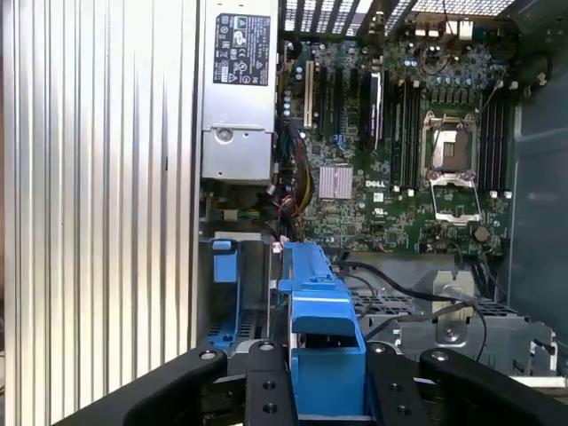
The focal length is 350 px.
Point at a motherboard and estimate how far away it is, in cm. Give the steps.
Pixel: (403, 120)
Edge pixels: (392, 251), (400, 37)
Size in the image = sqrt((400 - 392)^2 + (251 - 37)^2) = 214 px
Real size: about 29.5 cm
Depth = focal length * real size / size in the image = 350 * 29.5 / 214 = 48.2 cm
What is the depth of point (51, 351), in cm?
49.9
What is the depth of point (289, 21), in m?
0.437
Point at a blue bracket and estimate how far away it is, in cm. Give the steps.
Pixel: (328, 372)
Edge pixels: (293, 333), (358, 324)
Size in the image = sqrt((358 - 293)^2 + (333 - 324)^2) = 66 px
Real size: about 2.1 cm
Depth = focal length * real size / size in the image = 350 * 2.1 / 66 = 11.1 cm
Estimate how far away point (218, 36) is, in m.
0.324
